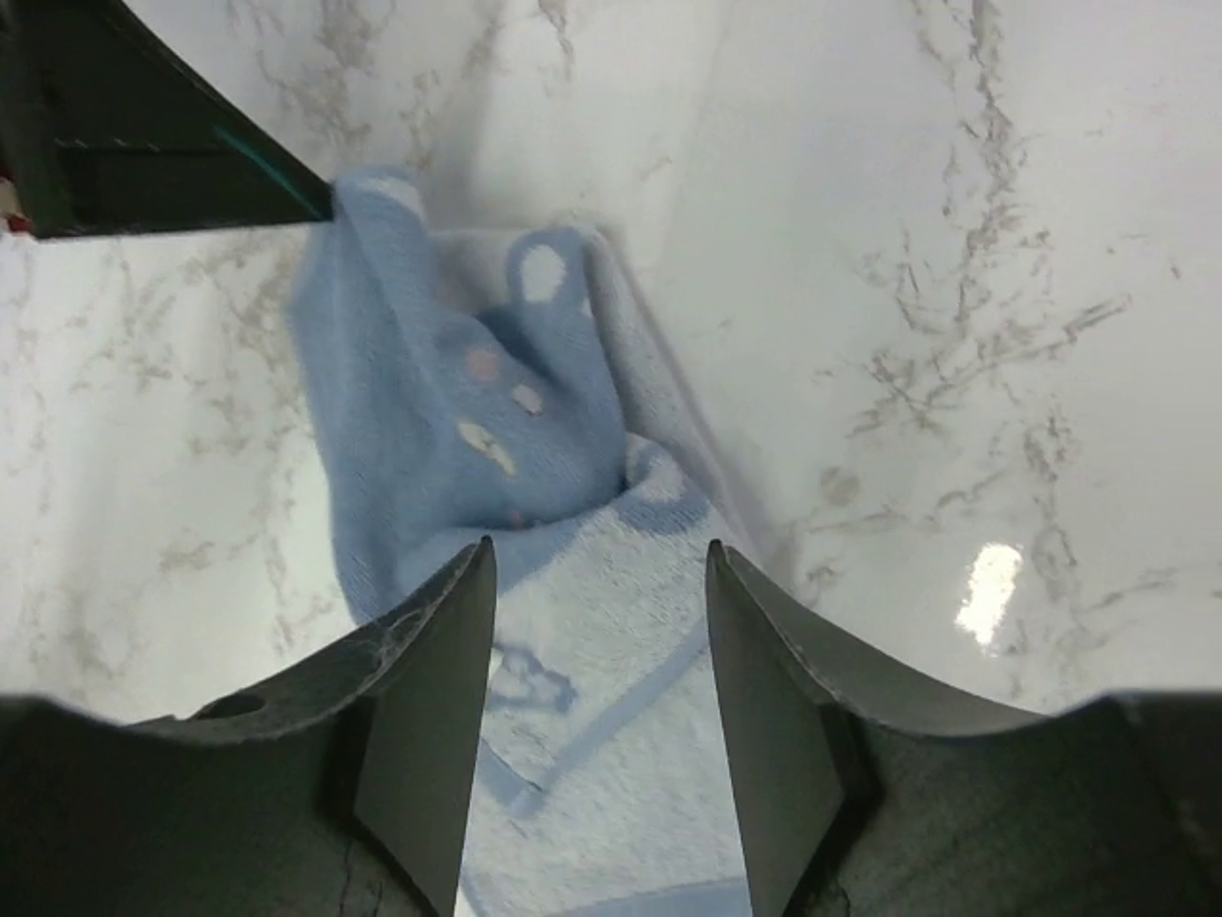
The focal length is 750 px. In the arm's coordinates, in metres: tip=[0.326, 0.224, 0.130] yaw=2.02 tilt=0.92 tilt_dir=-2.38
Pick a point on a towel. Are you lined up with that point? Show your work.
Towel: at (478, 411)
Where the gripper would land if lowered vertically: (715, 522)
Error right in the image: about -0.077 m
Error up in the image: about 0.037 m
Image right, in the arm's axes = (cos(yaw), sin(yaw)) = (cos(2.02), sin(2.02)) = (-0.434, 0.901)
Image up, in the arm's axes = (-sin(yaw), cos(yaw)) = (-0.901, -0.434)
Move = error right * image right + error up * image up = -0.077 * (-0.434, 0.901) + 0.037 * (-0.901, -0.434) = (0.000, -0.085) m
New position = tip + move = (0.326, 0.224) + (0.000, -0.085) = (0.326, 0.139) m
Distance to move = sqrt(0.000^2 + (-0.085)^2) = 0.085 m
Lined up (within 0.02 m)? 0.085 >= 0.02, so no
